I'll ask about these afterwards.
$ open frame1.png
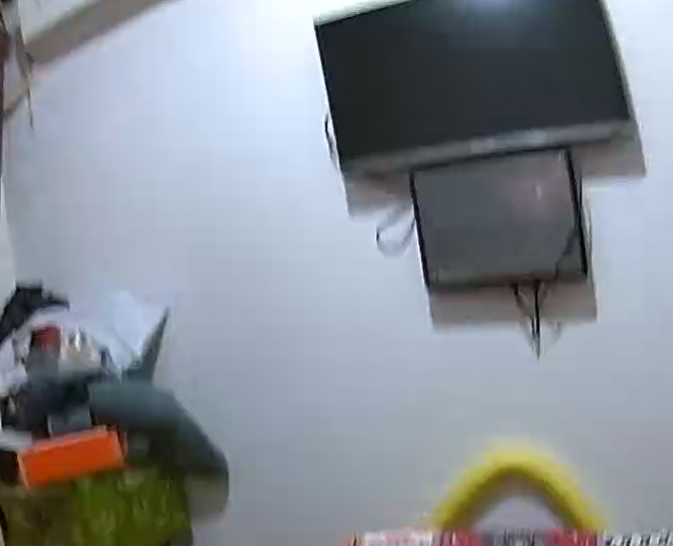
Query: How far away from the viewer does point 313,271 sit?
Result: approximately 5.5 feet
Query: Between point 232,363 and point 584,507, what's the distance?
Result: approximately 3.4 feet
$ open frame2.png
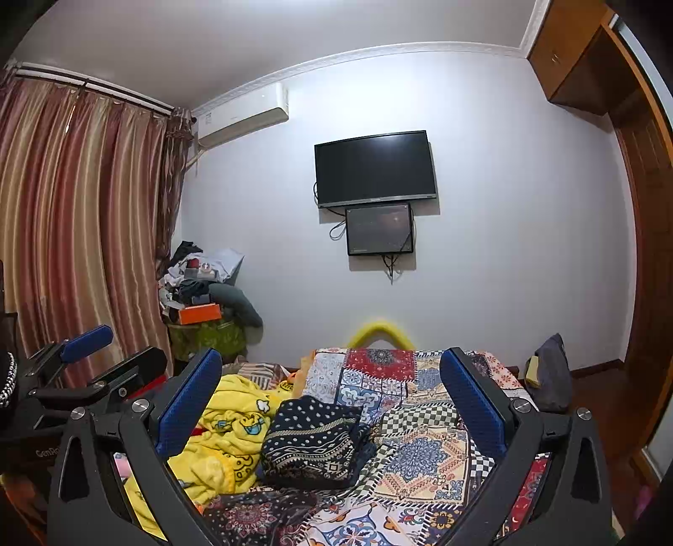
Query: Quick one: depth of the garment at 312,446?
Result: approximately 1.4 feet
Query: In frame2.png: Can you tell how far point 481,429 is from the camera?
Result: approximately 0.2 feet
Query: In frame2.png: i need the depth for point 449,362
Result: approximately 0.3 feet
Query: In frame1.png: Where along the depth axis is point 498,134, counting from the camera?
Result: approximately 4.6 feet
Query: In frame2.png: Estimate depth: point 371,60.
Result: approximately 4.5 feet
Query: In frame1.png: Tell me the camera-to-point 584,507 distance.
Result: approximately 4.6 feet
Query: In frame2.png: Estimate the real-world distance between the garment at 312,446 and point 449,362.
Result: approximately 1.5 feet
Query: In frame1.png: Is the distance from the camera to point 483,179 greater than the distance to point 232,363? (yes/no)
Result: no
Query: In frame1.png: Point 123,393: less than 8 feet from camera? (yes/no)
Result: yes
